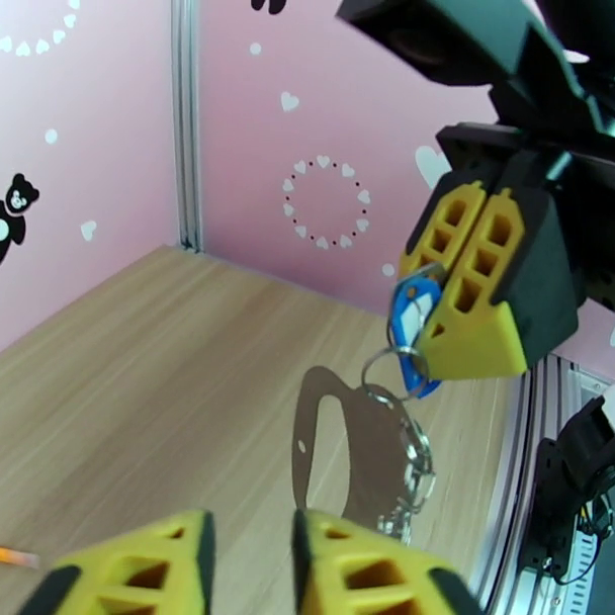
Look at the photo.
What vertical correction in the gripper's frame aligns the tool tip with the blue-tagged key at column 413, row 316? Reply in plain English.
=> In the end effector's frame, the vertical correction needed to align with the blue-tagged key at column 413, row 316 is 26 mm up.
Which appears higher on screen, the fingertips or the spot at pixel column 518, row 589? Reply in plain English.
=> In the photo, the fingertips appear higher than the spot at pixel column 518, row 589.
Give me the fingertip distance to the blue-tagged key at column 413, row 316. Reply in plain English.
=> The Euclidean distance from the gripper fingertips to the blue-tagged key at column 413, row 316 is 78 mm.
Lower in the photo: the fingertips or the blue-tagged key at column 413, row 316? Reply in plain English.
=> The fingertips are lower in the photo.
